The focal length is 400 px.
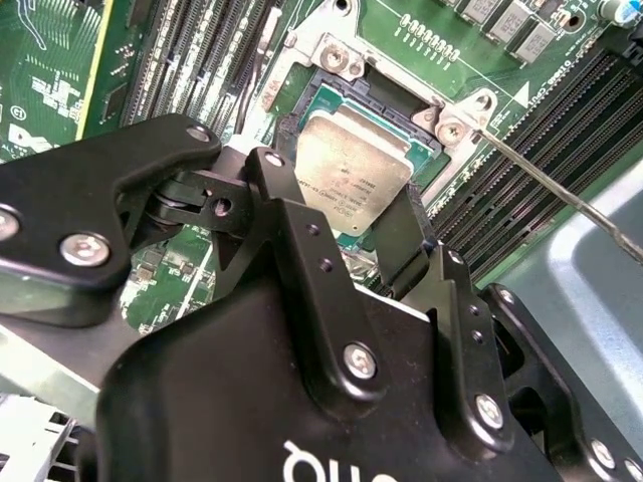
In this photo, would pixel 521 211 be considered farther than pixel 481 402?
Yes

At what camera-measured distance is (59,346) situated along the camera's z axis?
0.201ft

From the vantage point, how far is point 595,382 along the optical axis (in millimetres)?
126

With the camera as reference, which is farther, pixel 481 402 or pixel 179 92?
pixel 179 92

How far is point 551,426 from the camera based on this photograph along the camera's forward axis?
0.093 meters

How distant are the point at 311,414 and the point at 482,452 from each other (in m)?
0.032

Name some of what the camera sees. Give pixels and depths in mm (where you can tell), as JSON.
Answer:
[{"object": "thin metal locking lever", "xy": [563, 192]}, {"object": "dark socket", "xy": [347, 84], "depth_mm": 128}, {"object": "cpu", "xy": [352, 171], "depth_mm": 141}]

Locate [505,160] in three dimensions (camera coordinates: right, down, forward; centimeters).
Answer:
(6.7, -2.9, 14.3)

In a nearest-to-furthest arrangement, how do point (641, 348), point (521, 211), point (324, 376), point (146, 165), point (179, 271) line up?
1. point (324, 376)
2. point (146, 165)
3. point (641, 348)
4. point (521, 211)
5. point (179, 271)

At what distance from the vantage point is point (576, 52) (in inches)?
4.84

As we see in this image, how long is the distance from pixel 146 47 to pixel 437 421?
0.130m

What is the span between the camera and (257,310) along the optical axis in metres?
0.074

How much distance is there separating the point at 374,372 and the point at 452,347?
0.026 m

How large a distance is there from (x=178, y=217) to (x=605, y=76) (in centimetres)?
13.9

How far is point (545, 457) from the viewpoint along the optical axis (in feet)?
0.267

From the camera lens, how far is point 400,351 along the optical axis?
8.4 cm

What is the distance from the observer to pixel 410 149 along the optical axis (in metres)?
0.137

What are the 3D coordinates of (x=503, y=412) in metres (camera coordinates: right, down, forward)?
(0.035, 0.033, 0.076)
